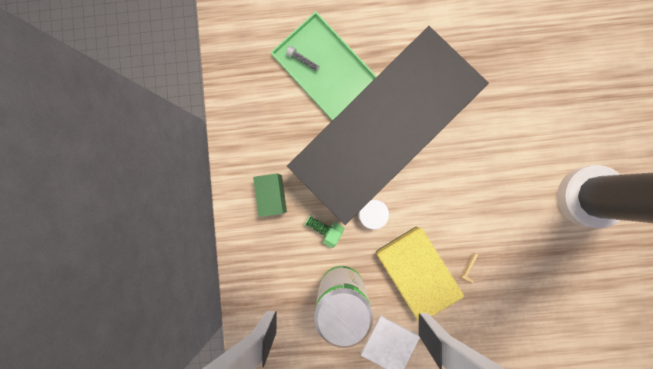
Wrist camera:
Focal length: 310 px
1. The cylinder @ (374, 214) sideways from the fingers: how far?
It comes to 5.5 centimetres right.
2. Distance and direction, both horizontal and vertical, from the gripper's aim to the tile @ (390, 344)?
Jog 8.0 centimetres right and 16.0 centimetres down.
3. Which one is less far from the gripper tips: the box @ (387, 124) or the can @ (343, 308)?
Looks like the can.
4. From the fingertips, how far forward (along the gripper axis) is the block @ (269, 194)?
Estimated 28.5 centimetres.
